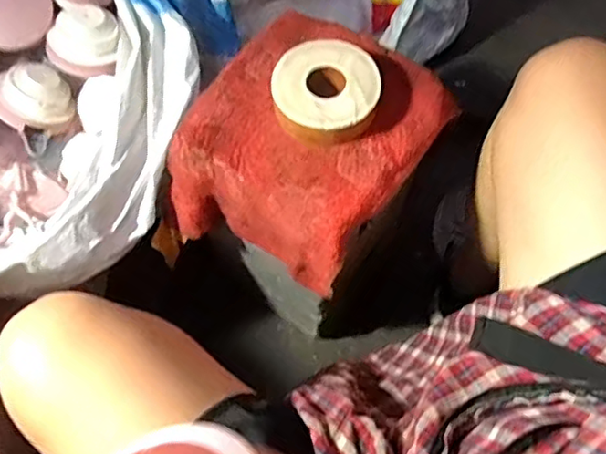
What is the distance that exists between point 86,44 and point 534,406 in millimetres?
547

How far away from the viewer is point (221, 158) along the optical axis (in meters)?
0.535

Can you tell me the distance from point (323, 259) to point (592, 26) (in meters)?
1.016

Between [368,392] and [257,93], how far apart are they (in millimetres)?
321

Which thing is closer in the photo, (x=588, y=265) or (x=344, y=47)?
(x=588, y=265)

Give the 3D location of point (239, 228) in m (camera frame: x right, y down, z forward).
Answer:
(-0.067, 0.001, 0.609)

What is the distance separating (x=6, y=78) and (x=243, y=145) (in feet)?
0.883

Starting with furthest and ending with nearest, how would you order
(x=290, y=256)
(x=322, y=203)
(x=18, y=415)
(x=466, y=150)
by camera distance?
1. (x=466, y=150)
2. (x=290, y=256)
3. (x=322, y=203)
4. (x=18, y=415)

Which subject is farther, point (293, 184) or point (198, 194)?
point (198, 194)

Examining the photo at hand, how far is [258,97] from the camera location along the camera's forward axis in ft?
1.871

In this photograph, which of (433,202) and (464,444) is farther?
(433,202)

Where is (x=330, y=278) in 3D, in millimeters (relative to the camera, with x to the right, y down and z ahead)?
(26, 49, 551)

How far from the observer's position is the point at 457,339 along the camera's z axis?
0.576m

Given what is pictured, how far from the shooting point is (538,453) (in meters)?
0.333

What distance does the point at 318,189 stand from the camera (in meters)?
0.524

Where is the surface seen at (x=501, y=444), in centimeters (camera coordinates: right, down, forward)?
(12.5, 13.7, 36.7)

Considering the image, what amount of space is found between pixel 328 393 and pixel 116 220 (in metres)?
0.269

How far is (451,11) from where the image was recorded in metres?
0.961

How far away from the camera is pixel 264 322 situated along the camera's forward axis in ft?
2.907

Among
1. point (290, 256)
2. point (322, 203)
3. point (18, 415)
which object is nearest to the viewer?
point (18, 415)

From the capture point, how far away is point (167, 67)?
60.9cm

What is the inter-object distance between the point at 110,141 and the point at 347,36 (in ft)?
0.860

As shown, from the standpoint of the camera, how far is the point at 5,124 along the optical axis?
60.7cm
